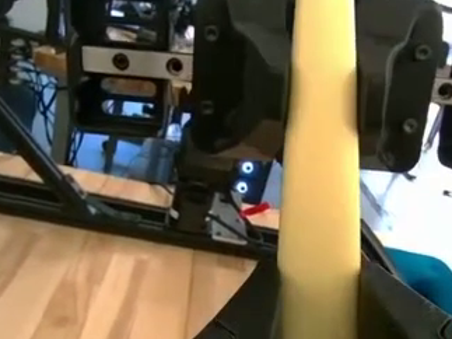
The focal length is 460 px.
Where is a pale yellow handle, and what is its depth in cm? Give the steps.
Location: (319, 248)
Endpoints: (283, 187), (358, 187)
Size in pixels = 358 - 283 = 75 px
Actual size ≈ 1.8 cm
Distance from the camera = focal length × actual size / size in pixels = 460 × 1.8 / 75 = 11.0 cm
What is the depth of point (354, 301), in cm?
10.2
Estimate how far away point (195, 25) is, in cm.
15.0
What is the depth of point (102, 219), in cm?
59.6
